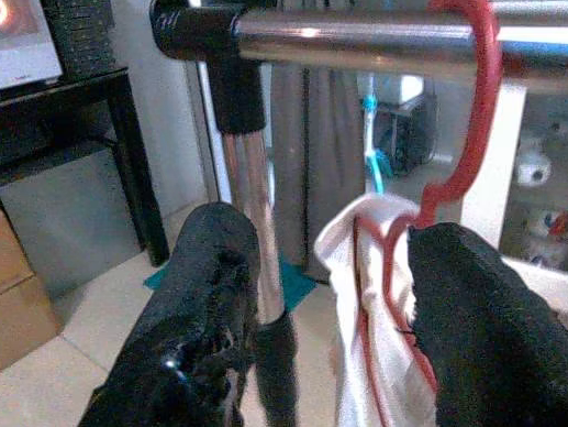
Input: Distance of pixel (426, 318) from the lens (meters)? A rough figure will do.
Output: 0.09 m
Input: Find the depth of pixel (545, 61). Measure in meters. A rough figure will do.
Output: 0.11 m
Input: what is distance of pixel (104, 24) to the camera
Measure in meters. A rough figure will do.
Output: 1.25 m
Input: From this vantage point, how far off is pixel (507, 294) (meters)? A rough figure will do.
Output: 0.07 m
